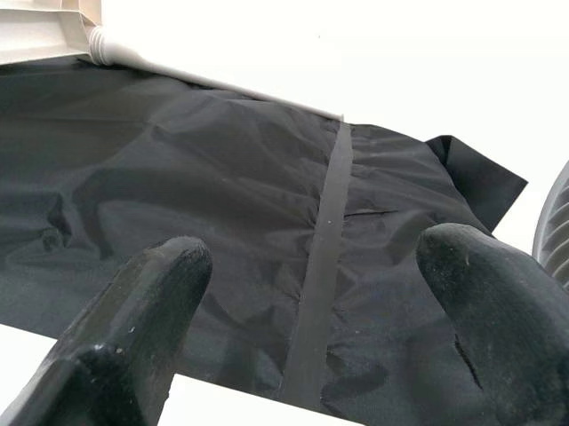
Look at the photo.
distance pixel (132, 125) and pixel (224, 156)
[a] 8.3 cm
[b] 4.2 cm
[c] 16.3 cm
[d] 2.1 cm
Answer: [a] 8.3 cm
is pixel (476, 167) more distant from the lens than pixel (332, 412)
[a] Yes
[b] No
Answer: [a] Yes
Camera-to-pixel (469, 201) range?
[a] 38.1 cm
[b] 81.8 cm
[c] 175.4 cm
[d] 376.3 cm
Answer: [a] 38.1 cm
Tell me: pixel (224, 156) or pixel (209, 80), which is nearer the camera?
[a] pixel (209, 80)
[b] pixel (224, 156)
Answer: [b] pixel (224, 156)
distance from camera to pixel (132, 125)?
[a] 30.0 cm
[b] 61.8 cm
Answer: [a] 30.0 cm
